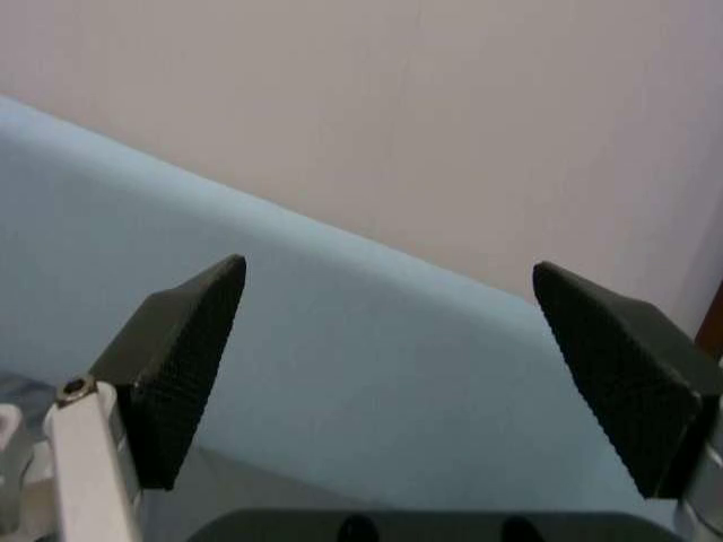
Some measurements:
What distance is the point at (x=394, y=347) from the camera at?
34.6cm.
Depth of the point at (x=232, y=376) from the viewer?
35.2cm.
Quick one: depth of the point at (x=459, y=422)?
35.7cm.
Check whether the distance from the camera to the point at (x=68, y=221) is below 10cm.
No.
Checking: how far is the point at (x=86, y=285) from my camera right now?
33.8cm.
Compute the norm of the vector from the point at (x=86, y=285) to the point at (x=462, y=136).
41.8cm.
